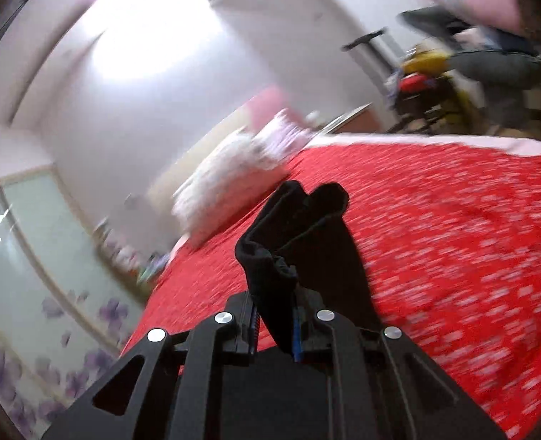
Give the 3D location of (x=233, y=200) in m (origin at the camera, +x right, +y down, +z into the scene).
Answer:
(-0.191, -0.099, 1.135)

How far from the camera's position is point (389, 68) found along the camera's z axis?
3.836 ft

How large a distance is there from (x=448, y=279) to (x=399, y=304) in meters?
0.068

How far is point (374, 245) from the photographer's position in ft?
1.096

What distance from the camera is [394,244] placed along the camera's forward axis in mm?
304

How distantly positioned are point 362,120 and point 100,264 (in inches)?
110.36

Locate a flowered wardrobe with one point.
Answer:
(42, 290)

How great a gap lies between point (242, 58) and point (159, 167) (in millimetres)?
1240

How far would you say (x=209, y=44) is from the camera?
1.489 m

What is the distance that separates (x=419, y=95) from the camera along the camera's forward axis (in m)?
0.919

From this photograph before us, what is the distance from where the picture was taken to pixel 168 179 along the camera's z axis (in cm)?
176.4

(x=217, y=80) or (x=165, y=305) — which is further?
(x=217, y=80)

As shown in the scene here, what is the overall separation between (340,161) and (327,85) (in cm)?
131.1

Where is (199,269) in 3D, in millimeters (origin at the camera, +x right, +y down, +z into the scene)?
(-311, 216, 914)

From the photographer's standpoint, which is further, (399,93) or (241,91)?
(241,91)

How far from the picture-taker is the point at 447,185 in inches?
11.28

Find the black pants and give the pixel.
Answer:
[292,230]

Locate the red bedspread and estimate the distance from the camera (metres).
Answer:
(452, 255), 0.202 metres

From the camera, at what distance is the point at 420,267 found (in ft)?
0.761

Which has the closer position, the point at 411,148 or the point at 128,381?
the point at 128,381
